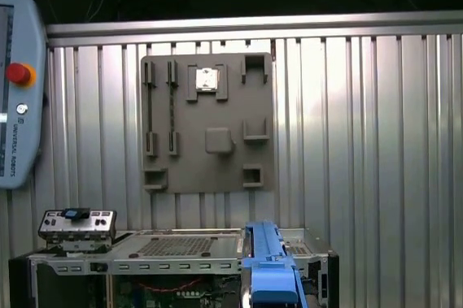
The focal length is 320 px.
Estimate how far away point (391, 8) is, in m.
1.324
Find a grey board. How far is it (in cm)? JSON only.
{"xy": [208, 143], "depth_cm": 36.9}
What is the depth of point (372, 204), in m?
0.512
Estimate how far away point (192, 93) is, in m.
0.497
